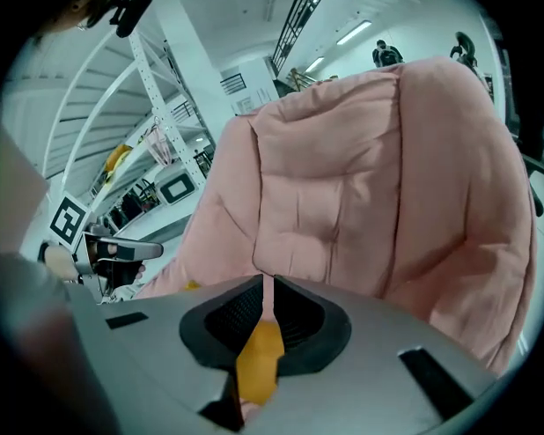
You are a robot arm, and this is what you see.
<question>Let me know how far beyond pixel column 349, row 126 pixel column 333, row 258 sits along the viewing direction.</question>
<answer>8.0 cm</answer>
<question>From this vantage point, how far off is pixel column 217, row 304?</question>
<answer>6.4 cm</answer>
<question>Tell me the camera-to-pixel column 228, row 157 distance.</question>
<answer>36.3 cm</answer>
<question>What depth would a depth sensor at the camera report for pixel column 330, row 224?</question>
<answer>27.6 cm</answer>
